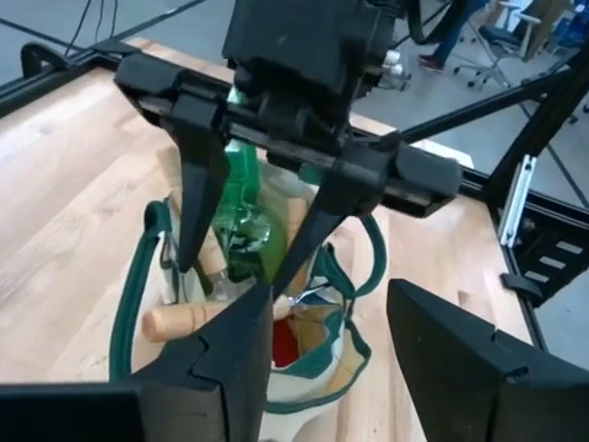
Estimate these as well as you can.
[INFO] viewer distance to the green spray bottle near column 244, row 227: 31 cm
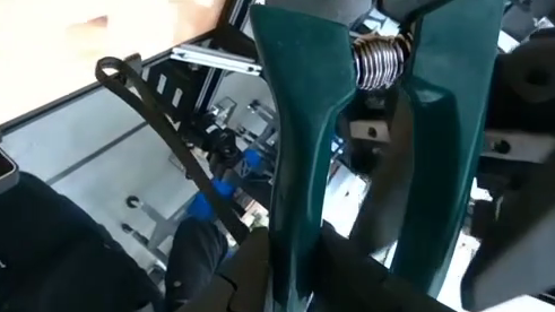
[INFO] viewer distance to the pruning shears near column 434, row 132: 9 cm
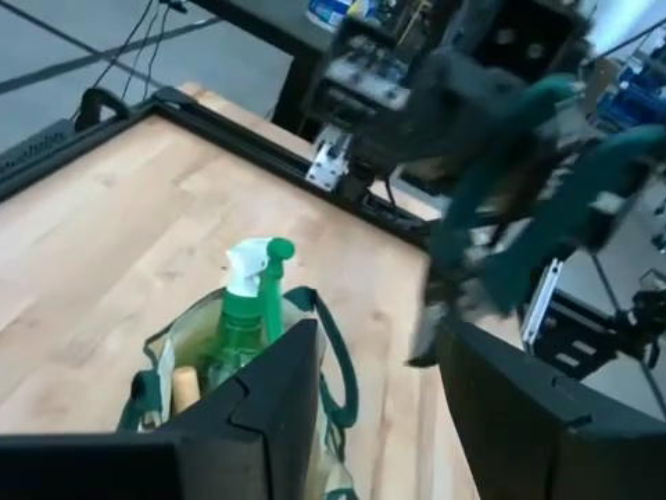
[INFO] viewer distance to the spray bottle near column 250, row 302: 33 cm
